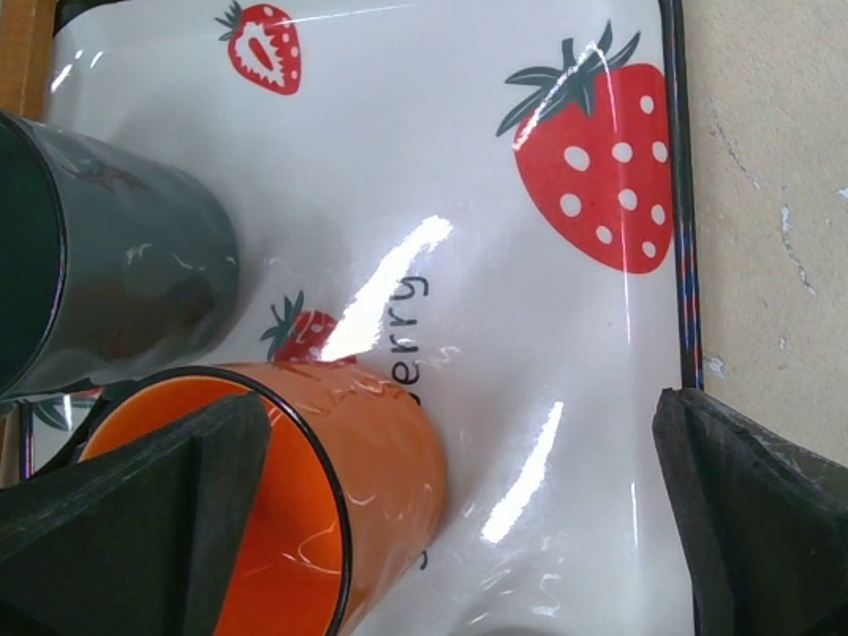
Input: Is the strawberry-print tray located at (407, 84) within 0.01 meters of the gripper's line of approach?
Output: No
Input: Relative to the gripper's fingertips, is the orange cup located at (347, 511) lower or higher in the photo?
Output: Lower
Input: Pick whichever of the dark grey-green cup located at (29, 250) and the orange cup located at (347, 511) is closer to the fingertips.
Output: The orange cup
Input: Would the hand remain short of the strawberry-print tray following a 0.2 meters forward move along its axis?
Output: No
